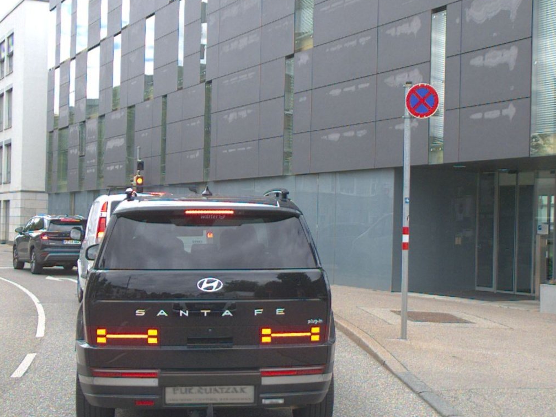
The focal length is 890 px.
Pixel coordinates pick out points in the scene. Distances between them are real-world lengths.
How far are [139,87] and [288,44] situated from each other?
39.9 feet

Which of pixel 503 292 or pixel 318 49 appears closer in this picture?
pixel 503 292

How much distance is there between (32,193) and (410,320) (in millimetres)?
44807

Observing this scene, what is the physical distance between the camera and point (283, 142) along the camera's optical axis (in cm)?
2518

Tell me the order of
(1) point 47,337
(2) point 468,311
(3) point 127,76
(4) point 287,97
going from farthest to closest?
(3) point 127,76 → (4) point 287,97 → (2) point 468,311 → (1) point 47,337

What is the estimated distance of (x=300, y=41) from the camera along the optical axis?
977 inches

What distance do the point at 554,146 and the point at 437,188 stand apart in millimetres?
4895

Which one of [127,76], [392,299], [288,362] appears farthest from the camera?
[127,76]

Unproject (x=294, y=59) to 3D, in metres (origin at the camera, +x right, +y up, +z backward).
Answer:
(0.46, 3.98, -25.11)

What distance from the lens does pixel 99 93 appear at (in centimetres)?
4045

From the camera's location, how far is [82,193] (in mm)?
43370

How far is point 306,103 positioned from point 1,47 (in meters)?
43.0

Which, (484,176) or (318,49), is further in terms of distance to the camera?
(318,49)

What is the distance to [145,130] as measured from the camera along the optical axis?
116ft

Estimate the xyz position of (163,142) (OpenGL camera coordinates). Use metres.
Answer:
(-4.32, 2.39, -33.55)

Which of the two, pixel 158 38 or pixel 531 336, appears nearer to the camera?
pixel 531 336

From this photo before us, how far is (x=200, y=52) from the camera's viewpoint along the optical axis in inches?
1203

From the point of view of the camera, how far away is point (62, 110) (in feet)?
152

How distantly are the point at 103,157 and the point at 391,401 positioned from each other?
112 feet

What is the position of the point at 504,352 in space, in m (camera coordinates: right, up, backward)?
(2.62, -1.59, -10.35)

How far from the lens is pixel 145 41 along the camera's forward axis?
35.4 metres

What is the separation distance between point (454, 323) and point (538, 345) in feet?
6.68

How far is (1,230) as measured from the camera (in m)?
61.2
